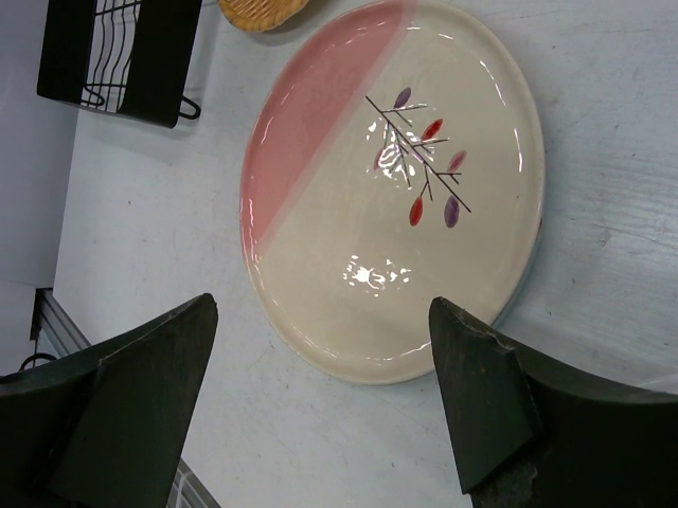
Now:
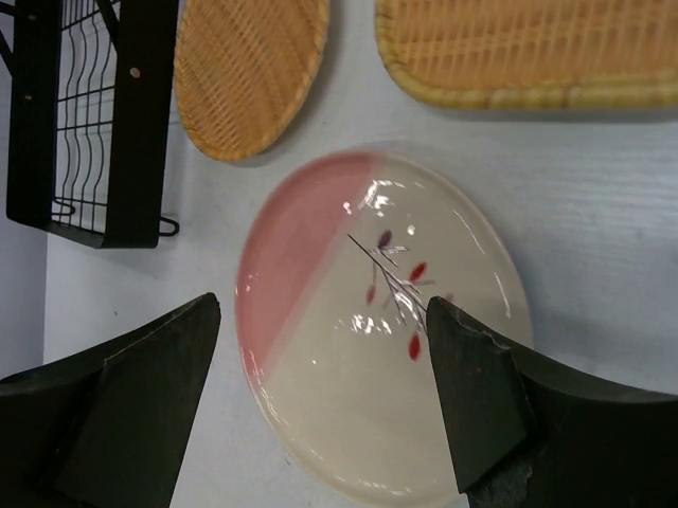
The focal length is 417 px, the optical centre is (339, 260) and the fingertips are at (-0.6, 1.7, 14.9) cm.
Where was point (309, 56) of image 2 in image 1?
out of view
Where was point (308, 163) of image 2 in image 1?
[334, 20]
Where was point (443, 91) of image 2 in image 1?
out of view
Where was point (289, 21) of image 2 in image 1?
out of view
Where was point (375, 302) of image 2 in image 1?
[382, 165]
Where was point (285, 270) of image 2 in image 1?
[295, 140]
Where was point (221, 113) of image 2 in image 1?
out of view
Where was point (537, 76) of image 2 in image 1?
out of view
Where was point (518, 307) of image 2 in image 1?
[532, 162]
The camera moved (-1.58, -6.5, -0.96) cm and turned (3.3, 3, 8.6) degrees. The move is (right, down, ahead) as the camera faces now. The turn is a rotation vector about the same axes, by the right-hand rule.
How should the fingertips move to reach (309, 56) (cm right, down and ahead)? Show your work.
In image 1: out of view, so can't triangulate
Depth ≈ 26.7 cm
Right of the camera = (x − centre x) × depth / focal length = (309 − 339) × 26.7 / 417 = -1.9 cm
Down from the camera = (y − centre y) × depth / focal length = (56 − 260) × 26.7 / 417 = -13.1 cm
Offset = (right, down, depth) − fingertips = (-1.9, -13.1, 26.7) − (-0.6, 1.7, 14.9) = (-1.3, -14.8, 11.8) cm
Would the fingertips close on that exact spot? no
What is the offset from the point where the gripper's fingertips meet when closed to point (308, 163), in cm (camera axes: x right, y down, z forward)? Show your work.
In image 1: (334, 20)
Lens distortion: small
Corrected for the turn = (334, 20) rotated by (-3.3, -3, -8.6) degrees = (280, 55)
Shift in y = 55 − 163 = -108 px
Pixels from centre = 55 − 260 = -205 px
Depth = (focal length × move down − pixels from centre × move ahead) / shift = (417 × (-6.5) − (-205) × (-0.96)) / (-108) = (-2710.5 − 196.8) / (-108) = -2907.3 / (-108) = 26.9 cm
Right of the camera = (x − centre x) × depth / focal length = (308 − 339) × 26.9 / 417 = -2.0 cm
Down from the camera = (y − centre y) × depth / focal length = (163 − 260) × 26.9 / 417 = -6.3 cm
Offset = (right, down, depth) − fingertips = (-2.0, -6.3, 26.9) − (-0.6, 1.7, 14.9) = (-1.4, -8.0, 12.0) cm
Would the fingertips close on that exact spot? no
